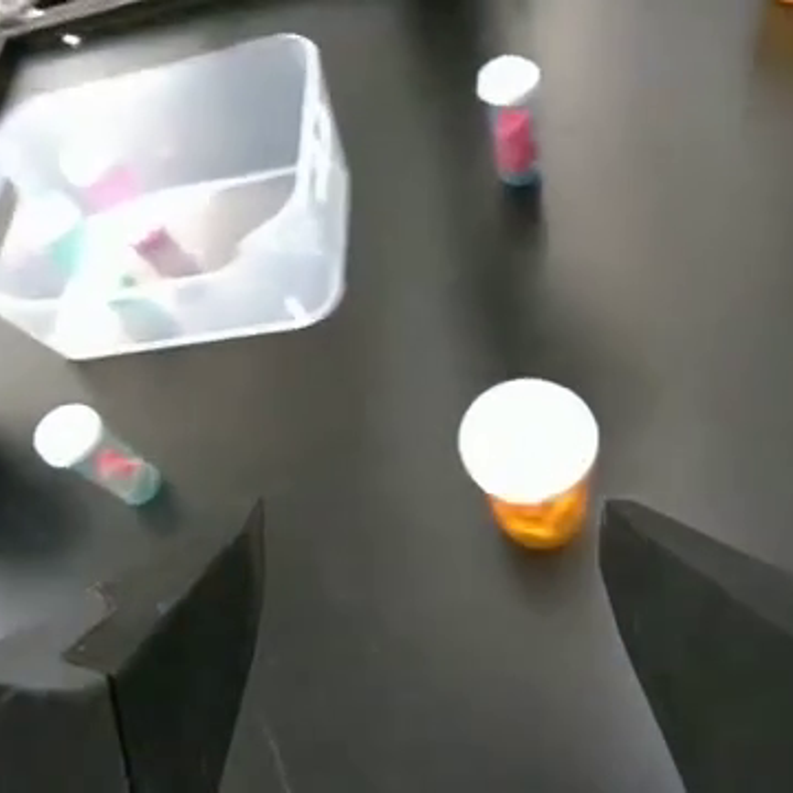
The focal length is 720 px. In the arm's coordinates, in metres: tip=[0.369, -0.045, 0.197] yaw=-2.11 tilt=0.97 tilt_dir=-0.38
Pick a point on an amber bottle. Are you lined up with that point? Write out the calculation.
Amber bottle: pixel (529, 459)
Where the gripper would land if lowered straight down: (522, 738)
Gap right in the image ≈ 0.016 m
Gap up in the image ≈ 0.075 m
Image right, in the arm's axes = (cos(yaw), sin(yaw)) = (cos(-2.11), sin(-2.11)) = (-0.513, -0.858)
Image up, in the arm's axes = (-sin(yaw), cos(yaw)) = (0.858, -0.513)
Move = gap right × image right + gap up × image up = 0.016 × (-0.513, -0.858) + 0.075 × (0.858, -0.513) = (0.056, -0.052) m
Target = tip + move = (0.369, -0.045) + (0.056, -0.052) = (0.425, -0.097) m
Distance to move = √(0.056² + (-0.052)²) = 0.076 m
Lined up (within 0.02 m)? 0.076 ≥ 0.02, so no
